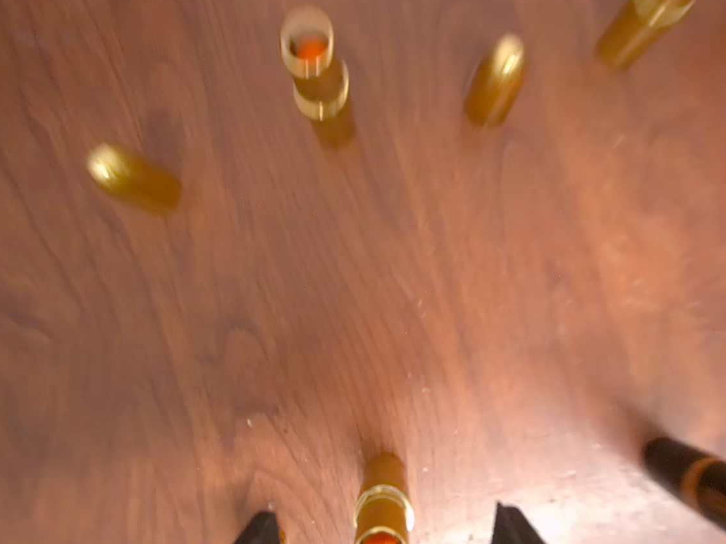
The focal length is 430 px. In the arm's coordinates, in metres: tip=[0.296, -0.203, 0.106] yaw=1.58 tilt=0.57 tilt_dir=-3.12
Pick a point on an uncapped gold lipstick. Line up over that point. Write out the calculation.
Uncapped gold lipstick: at (381, 523)
Where the gripper would land: (393, 429)
Gap right in the image ≈ -0.003 m
Gap up in the image ≈ -0.013 m
Image right, in the arm's axes = (cos(yaw), sin(yaw)) = (cos(1.58), sin(1.58)) = (-0.009, 1.000)
Image up, in the arm's axes = (-sin(yaw), cos(yaw)) = (-1.000, -0.009)
Move = gap right · image right + gap up · image up = -0.003 · (-0.009, 1.000) + (-0.013) · (-1.000, -0.009) = (0.013, -0.003) m
Goal = tip + move = (0.296, -0.203) + (0.013, -0.003) = (0.309, -0.206) m
Distance to move = √(0.013² + (-0.003)²) = 0.013 m
Lined up before the move (within 0.02 m)? 0.013 < 0.02, so yes
